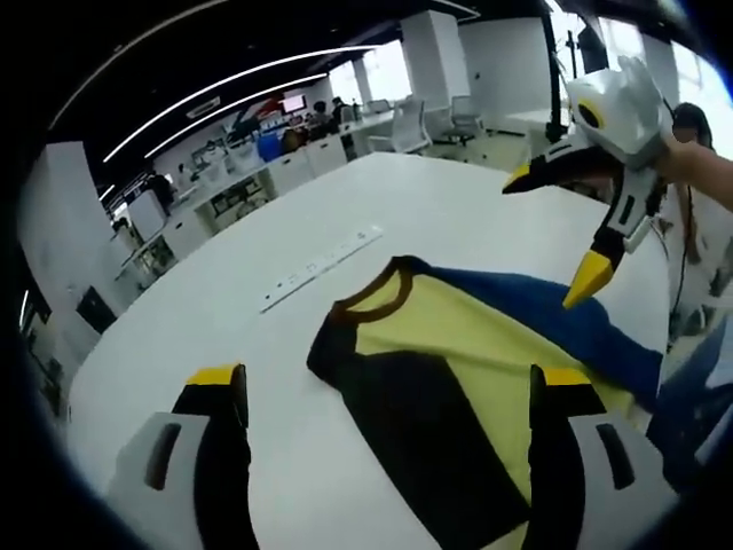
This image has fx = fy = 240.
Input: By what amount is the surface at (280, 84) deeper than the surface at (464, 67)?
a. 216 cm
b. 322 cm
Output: a
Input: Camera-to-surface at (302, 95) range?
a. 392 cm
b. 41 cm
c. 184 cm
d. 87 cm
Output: a
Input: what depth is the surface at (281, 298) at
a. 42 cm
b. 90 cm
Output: a
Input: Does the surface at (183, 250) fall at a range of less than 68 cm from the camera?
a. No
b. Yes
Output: a
